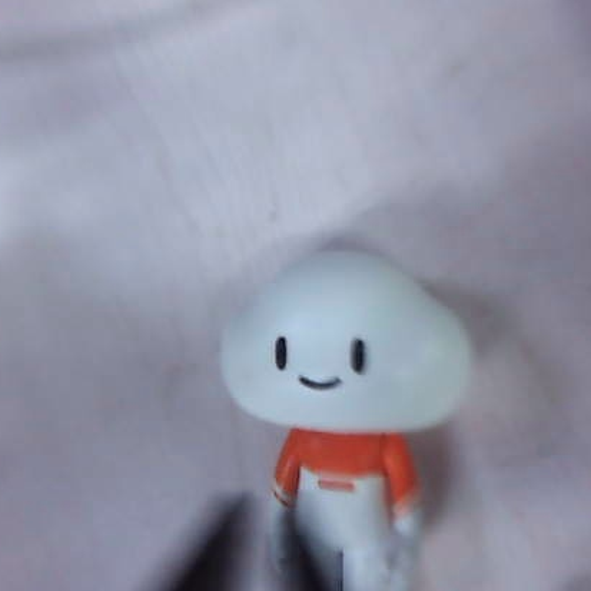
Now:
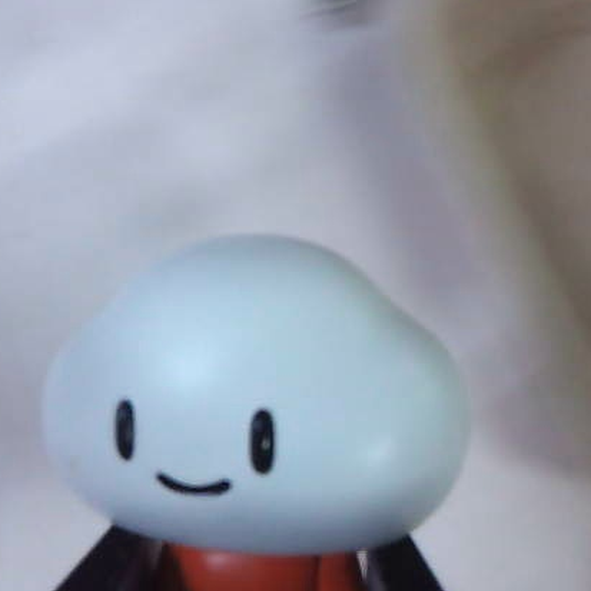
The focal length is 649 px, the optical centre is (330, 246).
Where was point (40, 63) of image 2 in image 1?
[314, 48]
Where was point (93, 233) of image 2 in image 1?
[357, 217]
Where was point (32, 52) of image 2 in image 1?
[306, 37]
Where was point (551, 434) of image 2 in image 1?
out of view
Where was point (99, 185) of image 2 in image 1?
[365, 167]
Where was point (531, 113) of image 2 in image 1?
out of view
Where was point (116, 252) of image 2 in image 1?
[380, 237]
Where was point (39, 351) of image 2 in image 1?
hidden
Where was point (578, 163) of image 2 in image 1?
out of view
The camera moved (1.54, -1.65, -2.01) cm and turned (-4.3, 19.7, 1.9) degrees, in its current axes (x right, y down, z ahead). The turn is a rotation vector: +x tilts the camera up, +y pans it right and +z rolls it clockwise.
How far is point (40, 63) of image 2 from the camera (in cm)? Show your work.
Same point in image 1: (314, 48)
Lens distortion: small
With the camera's turn undone = (314, 48) rotated by (4.3, -19.7, -1.9) degrees = (67, -20)
Disparity in y = -20 - 63 = -83 px
Pixels from centre = -20 - 246 = -266 px
Depth = (focal length · move down - pixels from centre · move ahead) / disparity = (649 · (-1.65) - (-266) · (-2.01)) / (-83) = (-1070.85 - 534.66) / (-83) = -1605.51 / (-83) = 19.3 cm
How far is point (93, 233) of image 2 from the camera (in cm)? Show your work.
Same point in image 1: (357, 217)
Lens distortion: small
With the camera's turn undone = (357, 217) rotated by (4.3, -19.7, -1.9) degrees = (125, 168)
Disparity in y = 168 - 233 = -65 px
Pixels from centre = 168 - 246 = -78 px
Depth = (focal length · move down - pixels from centre · move ahead) / disparity = (649 · (-1.65) - (-78) · (-2.01)) / (-65) = (-1070.85 - 156.78) / (-65) = -1227.63 / (-65) = 18.9 cm
